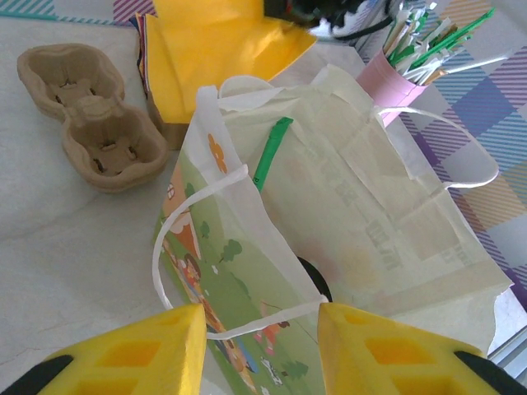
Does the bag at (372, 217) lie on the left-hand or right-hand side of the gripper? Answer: right
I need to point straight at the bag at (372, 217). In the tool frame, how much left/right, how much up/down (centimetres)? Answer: right: 10, down: 7
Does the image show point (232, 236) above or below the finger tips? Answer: above
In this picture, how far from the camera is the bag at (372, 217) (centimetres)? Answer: 28
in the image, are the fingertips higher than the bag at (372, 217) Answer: no
